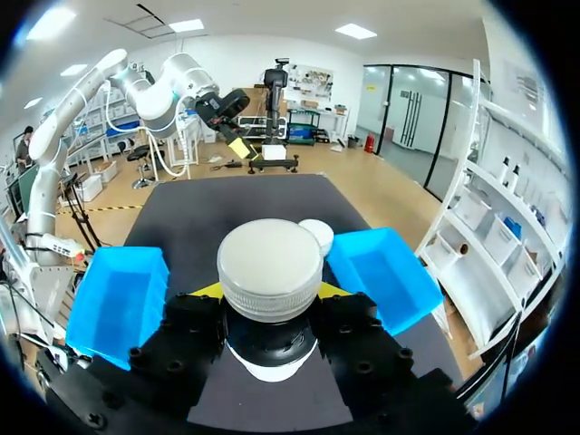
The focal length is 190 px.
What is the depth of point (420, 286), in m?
0.30
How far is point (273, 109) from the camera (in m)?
2.21
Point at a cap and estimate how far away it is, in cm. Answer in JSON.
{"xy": [270, 260], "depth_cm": 7.4}
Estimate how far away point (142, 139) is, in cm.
279.8
